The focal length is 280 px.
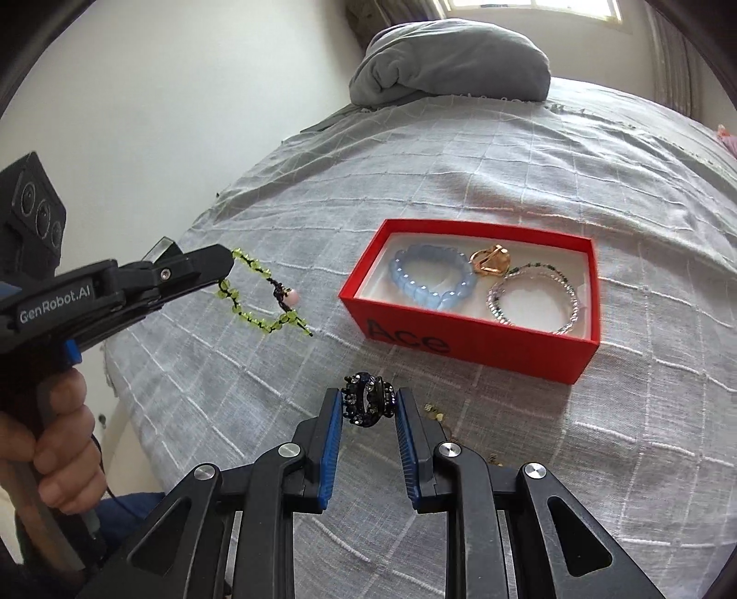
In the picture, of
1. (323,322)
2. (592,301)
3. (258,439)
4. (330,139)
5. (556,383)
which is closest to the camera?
(592,301)

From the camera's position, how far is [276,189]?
513 millimetres

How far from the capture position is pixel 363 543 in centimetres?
14.9

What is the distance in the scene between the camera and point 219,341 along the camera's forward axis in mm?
316

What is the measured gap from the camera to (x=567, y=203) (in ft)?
0.772

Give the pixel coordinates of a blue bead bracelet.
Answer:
[431,279]

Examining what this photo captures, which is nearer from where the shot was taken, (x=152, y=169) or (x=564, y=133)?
(x=564, y=133)

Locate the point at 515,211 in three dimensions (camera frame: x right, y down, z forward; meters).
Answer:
(0.159, -0.123, 0.264)

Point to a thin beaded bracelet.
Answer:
(535, 297)

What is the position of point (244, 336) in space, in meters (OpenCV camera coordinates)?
(-0.143, 0.014, 0.304)

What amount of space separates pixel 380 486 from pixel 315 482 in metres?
0.125

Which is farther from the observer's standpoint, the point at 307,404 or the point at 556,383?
the point at 307,404

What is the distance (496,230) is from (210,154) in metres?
1.422

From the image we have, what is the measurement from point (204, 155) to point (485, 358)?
1460mm

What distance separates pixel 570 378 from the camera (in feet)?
0.512

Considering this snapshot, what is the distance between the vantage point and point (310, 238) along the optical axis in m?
0.366

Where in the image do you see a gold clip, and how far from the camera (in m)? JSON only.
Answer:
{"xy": [491, 261], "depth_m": 0.187}

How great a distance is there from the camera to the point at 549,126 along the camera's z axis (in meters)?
0.372

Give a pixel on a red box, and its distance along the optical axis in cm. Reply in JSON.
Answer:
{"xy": [465, 343], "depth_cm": 18.1}

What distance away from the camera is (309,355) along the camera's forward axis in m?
0.256

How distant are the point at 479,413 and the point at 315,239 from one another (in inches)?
11.44
